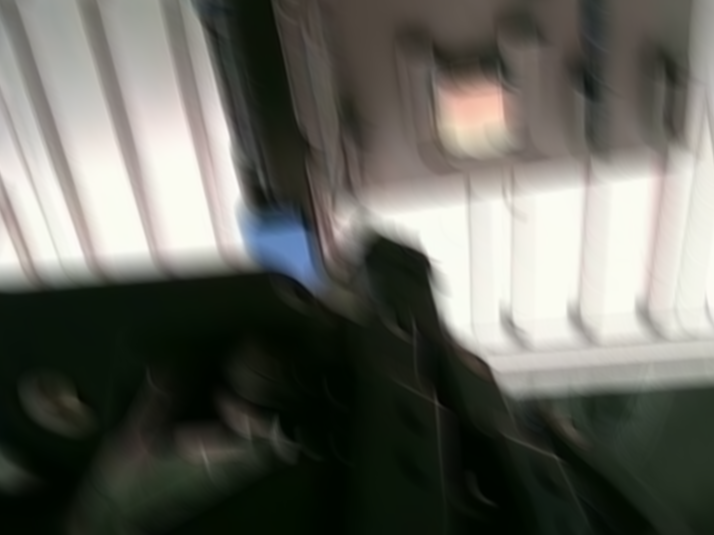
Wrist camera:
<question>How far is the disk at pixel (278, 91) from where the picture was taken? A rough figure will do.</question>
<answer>20 cm</answer>
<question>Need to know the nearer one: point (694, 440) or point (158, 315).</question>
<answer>point (158, 315)</answer>
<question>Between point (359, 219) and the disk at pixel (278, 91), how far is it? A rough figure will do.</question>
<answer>19 cm</answer>
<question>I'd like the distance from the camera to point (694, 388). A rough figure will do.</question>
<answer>145 cm</answer>
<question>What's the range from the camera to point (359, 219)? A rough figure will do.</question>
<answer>38 cm</answer>
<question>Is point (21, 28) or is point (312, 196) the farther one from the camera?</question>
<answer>point (21, 28)</answer>
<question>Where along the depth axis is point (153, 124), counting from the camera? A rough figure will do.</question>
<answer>36 cm</answer>
